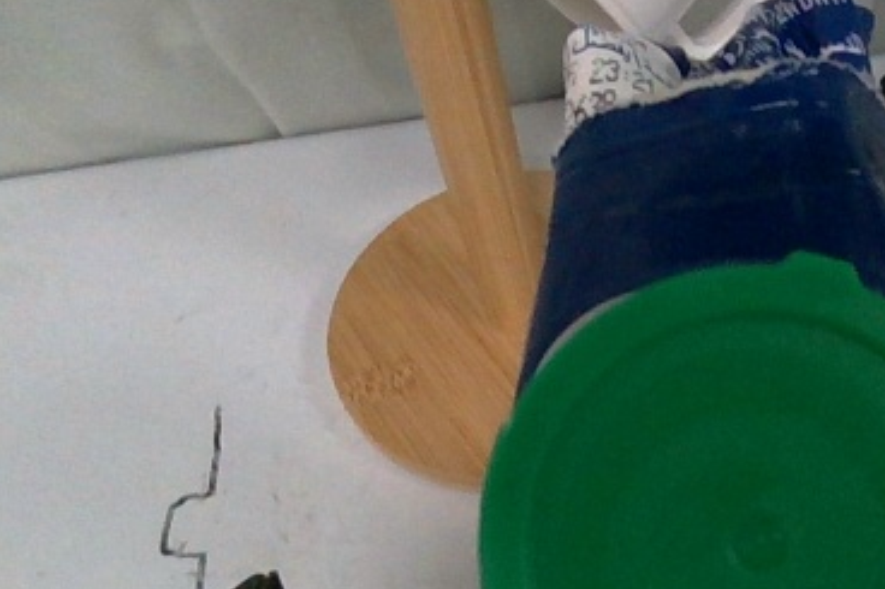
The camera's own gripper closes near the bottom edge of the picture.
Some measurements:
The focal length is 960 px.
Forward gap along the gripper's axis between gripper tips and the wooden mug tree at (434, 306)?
204 mm
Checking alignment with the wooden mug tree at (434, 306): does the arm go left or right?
left
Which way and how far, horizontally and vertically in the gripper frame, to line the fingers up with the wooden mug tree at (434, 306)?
left 54 mm, down 65 mm
